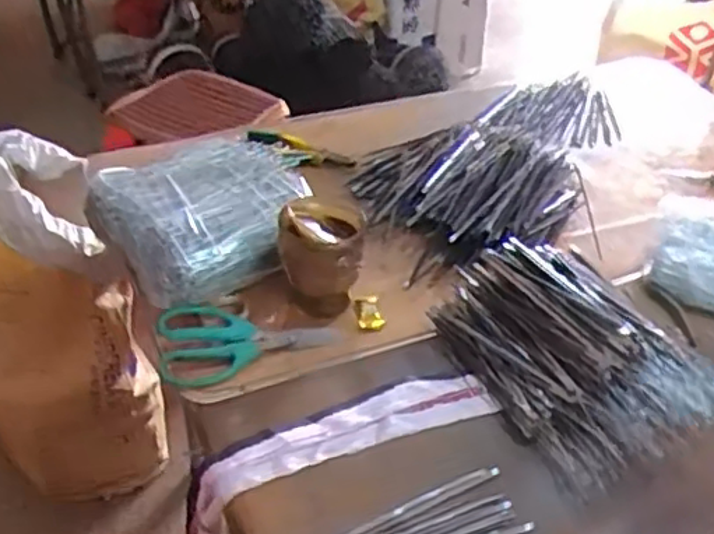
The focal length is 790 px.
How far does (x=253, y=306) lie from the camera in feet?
2.715

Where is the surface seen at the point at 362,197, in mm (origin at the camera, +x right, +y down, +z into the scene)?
(7, -84, 967)

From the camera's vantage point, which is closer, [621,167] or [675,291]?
[675,291]

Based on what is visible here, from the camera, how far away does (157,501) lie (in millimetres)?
1330

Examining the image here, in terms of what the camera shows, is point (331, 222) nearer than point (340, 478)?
No

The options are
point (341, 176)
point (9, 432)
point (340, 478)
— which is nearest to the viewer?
point (340, 478)

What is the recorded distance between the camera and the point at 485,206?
0.889m

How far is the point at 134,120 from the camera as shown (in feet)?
4.500

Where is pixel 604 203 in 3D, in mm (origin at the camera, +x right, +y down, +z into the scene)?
(322, -82, 1019)

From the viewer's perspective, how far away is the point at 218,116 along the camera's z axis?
1.371m

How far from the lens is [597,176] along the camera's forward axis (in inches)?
42.02

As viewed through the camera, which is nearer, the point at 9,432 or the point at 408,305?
the point at 408,305

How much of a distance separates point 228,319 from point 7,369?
1.845ft

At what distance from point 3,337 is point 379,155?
23.84 inches

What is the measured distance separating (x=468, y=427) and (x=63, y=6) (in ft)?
5.794

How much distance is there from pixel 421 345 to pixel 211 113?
2.424ft

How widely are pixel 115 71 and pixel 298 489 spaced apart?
1762mm

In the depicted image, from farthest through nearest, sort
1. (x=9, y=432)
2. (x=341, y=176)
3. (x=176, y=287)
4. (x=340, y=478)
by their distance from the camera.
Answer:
(x=9, y=432) > (x=341, y=176) > (x=176, y=287) > (x=340, y=478)

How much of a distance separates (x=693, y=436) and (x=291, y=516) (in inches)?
14.90

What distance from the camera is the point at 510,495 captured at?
0.646 metres

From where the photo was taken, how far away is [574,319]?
724mm

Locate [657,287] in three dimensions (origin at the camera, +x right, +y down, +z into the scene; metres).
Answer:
(0.331, 0.022, 0.856)

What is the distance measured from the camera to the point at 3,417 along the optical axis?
4.083 ft
